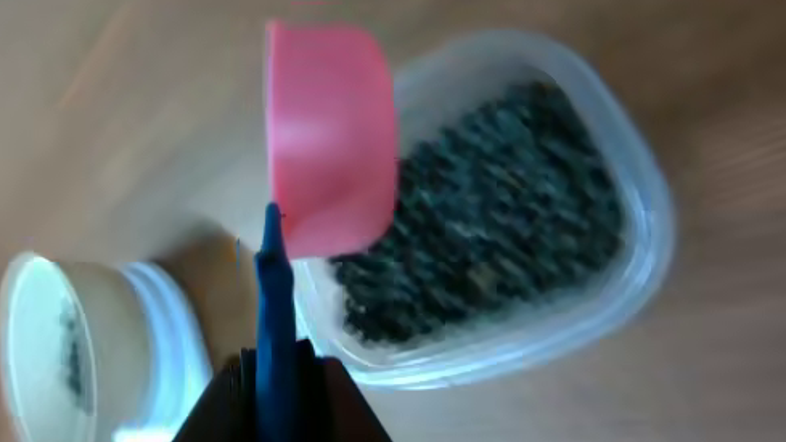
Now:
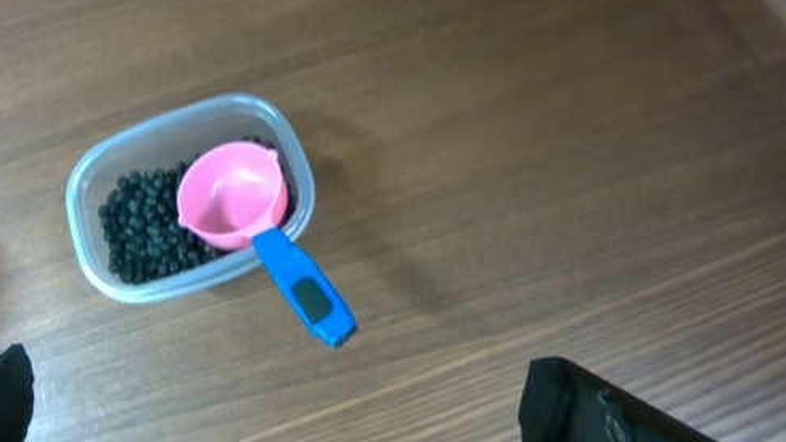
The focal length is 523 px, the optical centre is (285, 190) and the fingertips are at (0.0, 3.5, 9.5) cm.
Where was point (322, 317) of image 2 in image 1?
out of view
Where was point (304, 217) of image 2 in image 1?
[638, 281]
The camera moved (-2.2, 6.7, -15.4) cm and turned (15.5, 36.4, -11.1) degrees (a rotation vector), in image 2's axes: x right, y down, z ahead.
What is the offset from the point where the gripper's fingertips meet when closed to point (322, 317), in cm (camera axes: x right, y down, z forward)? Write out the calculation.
Match in image 1: out of view, so can't triangulate
Estimated depth: about 28.4 cm
Right of the camera = (x - centre x) * depth / focal length = (322 - 285) * 28.4 / 523 = 2.0 cm
Down from the camera = (y - centre y) * depth / focal length = (317 - 190) * 28.4 / 523 = 6.9 cm
Offset = (right, down, depth) - fingertips = (2.0, 6.9, 28.4) - (0.0, 3.5, 9.5) = (2.0, 3.4, 18.9) cm
Between the fingers? no
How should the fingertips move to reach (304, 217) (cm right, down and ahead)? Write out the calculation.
Match in image 1: (638, 281)
Lens distortion: small
Without the rotation = (638, 281) rotated by (-15.5, -36.4, 11.1) degrees = (241, 443)
Shift in y = 443 - 217 = 226 px
Pixels from centre = 443 - 190 = 253 px
Depth = (focal length * move down - pixels from centre * move ahead) / shift = (523 * 6.7 - 253 * (-15.4)) / 226 = (3504.1 - (-3896.2)) / 226 = 7400.3 / 226 = 32.7 cm
Right of the camera = (x - centre x) * depth / focal length = (304 - 285) * 32.7 / 523 = 1.2 cm
Down from the camera = (y - centre y) * depth / focal length = (217 - 190) * 32.7 / 523 = 1.7 cm
Offset = (right, down, depth) - fingertips = (1.2, 1.7, 32.7) - (0.0, 3.5, 9.5) = (1.2, -1.8, 23.2) cm
Between the fingers? no
